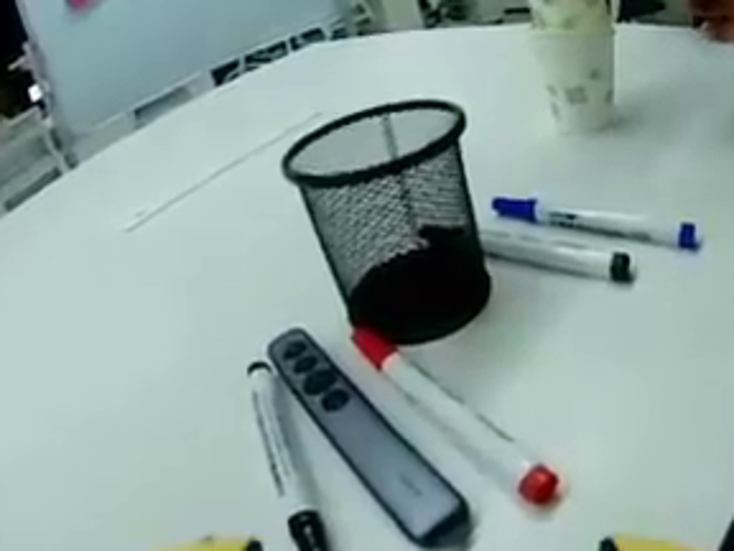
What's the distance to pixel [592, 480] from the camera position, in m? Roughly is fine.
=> Approximately 0.17 m.
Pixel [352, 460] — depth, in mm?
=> Estimated at 205 mm.
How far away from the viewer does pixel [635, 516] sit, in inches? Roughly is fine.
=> It's about 6 in away.
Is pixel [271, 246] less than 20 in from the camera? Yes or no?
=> Yes.
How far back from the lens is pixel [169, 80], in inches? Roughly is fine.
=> Depth: 51 in.
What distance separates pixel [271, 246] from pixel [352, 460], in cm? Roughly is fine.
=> 23 cm
